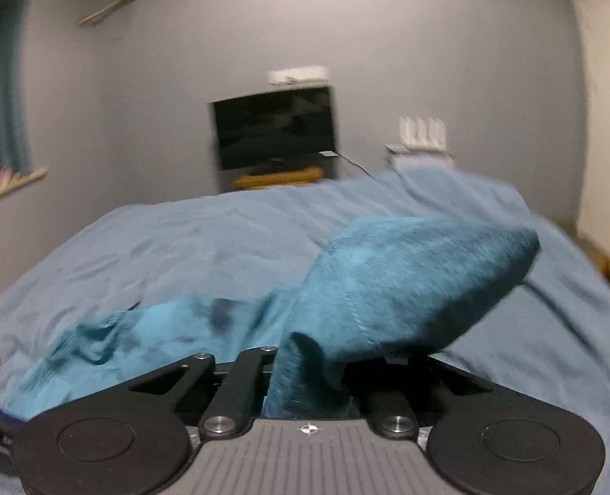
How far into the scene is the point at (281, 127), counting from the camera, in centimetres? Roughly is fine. 190 centimetres.
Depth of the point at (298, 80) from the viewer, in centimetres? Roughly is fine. Depth: 185 centimetres.
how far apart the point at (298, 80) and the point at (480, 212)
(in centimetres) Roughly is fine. I'd say 163 centimetres.
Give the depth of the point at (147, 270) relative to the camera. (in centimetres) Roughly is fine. Around 66 centimetres.
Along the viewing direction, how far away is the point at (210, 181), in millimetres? Roughly 2177 millimetres.
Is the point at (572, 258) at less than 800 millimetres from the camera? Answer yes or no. Yes.
